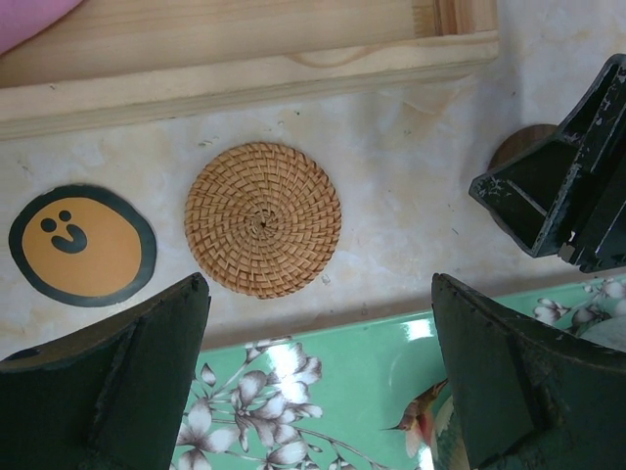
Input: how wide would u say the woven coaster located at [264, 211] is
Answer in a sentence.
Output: From the image, the width of the woven coaster located at [264, 211] is estimated at 10.5 cm.
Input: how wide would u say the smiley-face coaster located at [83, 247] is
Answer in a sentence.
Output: From the image, the width of the smiley-face coaster located at [83, 247] is estimated at 8.7 cm.
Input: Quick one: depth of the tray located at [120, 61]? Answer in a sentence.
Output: In this image, the depth of the tray located at [120, 61] is roughly 24.0 cm.
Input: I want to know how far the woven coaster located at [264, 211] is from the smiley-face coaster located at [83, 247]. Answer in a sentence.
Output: A straight line from the woven coaster located at [264, 211] to the smiley-face coaster located at [83, 247] would be 12.3 cm long.
